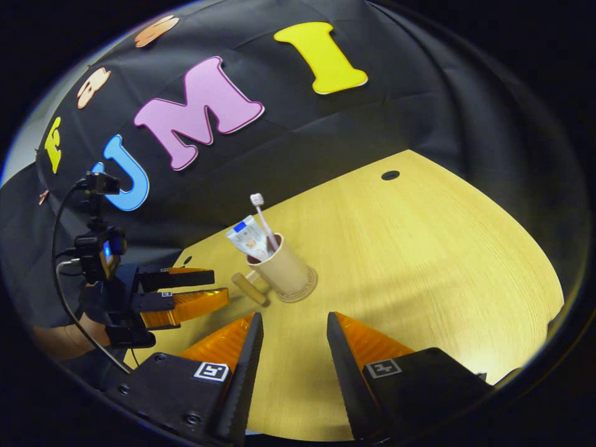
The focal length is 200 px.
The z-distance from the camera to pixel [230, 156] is 55.7 centimetres.
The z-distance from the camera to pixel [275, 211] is 66.9 centimetres.
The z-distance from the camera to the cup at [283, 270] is 30.1 centimetres.
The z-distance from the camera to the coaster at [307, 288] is 31.9 centimetres.
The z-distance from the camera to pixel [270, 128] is 50.7 centimetres.
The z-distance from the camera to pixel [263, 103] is 45.2 centimetres.
